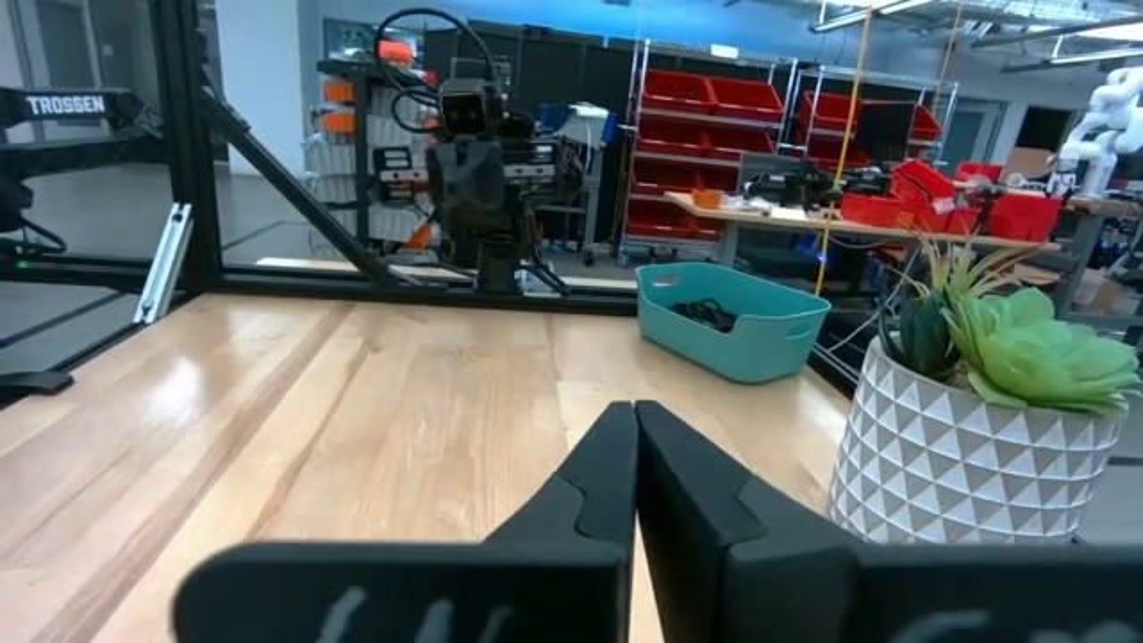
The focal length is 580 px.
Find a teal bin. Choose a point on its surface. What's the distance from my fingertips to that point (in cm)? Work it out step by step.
Where the fingertips would meet: at (630, 422), depth ≈ 10.9 cm
Teal bin: at (756, 354), depth ≈ 56.8 cm
Ahead = object depth - fingertip depth = 56.8 - 10.9 = 45.9 cm
Right of the fingertips ≈ 16.9 cm
Down from the fingertips ≈ 1.1 cm
Distance = sqrt(ahead^2 + right^2 + down^2) = sqrt(45.9^2 + 16.9^2 + 1.1^2) = 48.9 cm
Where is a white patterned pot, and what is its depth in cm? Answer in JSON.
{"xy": [961, 470], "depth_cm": 29.7}
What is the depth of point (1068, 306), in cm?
301.8
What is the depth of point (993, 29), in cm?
481.0
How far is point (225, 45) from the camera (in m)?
3.911
